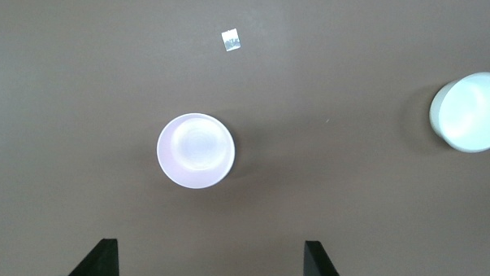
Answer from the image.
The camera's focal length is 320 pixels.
In the wrist view, how should the gripper be shifted to sit in line with the small pale scrap? Reply in plain English.
=> Approximately 8 millimeters right and 172 millimeters up.
Does reaching the white bowl at (196, 148) mean moving the hand left or right? Reply in plain English.
=> The answer is left.
How far forward is the small pale scrap, measured from the fingertips along where the gripper points? Reply in plain English.
=> 341 millimeters from the fingertips.
